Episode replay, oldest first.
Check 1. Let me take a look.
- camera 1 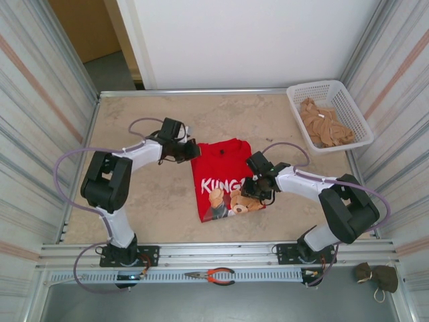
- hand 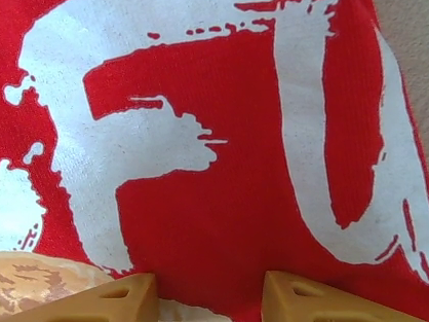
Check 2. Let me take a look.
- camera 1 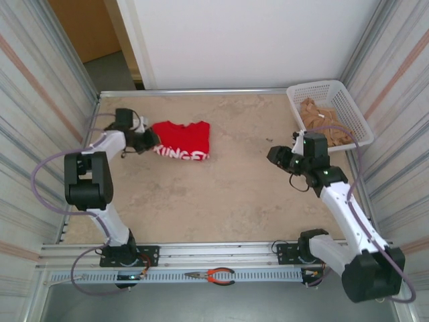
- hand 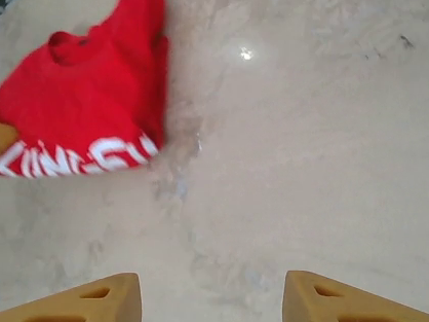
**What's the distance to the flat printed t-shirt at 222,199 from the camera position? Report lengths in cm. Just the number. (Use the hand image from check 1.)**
7.9

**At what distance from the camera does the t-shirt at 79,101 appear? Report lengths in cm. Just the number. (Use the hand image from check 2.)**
40.1

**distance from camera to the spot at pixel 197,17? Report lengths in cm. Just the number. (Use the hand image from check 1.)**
6.7

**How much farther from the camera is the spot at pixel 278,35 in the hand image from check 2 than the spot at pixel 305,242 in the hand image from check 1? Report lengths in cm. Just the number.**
23.3

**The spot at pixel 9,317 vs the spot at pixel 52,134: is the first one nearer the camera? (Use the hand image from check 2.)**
Yep.

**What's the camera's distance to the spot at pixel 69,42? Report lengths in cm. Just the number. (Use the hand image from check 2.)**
48.1

